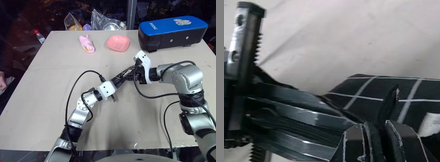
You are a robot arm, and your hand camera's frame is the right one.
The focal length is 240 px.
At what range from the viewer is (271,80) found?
162 mm

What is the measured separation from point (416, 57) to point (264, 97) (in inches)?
5.61

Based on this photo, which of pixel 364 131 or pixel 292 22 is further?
pixel 292 22

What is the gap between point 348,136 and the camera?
0.249 feet

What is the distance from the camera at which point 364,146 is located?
71 millimetres

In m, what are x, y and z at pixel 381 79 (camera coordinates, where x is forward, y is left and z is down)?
(0.194, -0.040, -0.001)

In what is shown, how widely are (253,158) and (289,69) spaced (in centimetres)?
12.8

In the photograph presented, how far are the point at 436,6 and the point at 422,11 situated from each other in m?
0.014

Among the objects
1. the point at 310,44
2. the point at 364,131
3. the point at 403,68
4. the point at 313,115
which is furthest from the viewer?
the point at 310,44

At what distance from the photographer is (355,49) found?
0.246m

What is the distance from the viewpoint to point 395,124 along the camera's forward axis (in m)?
0.083

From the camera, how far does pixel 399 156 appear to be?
0.216 ft

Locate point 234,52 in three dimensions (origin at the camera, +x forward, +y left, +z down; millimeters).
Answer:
(137, 53, -15)

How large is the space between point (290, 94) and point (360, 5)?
18.7 centimetres

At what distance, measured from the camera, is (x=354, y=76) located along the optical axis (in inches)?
8.87

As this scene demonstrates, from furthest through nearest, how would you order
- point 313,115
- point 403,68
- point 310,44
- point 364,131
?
point 310,44, point 403,68, point 313,115, point 364,131

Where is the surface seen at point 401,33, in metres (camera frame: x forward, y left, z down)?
(0.234, -0.068, -0.046)

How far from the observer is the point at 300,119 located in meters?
0.118

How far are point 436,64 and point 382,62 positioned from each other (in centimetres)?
4.8

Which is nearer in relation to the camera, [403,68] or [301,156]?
[301,156]

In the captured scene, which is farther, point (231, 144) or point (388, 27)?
point (388, 27)

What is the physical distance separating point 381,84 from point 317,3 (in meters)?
0.164

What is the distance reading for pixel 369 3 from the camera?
0.272 metres
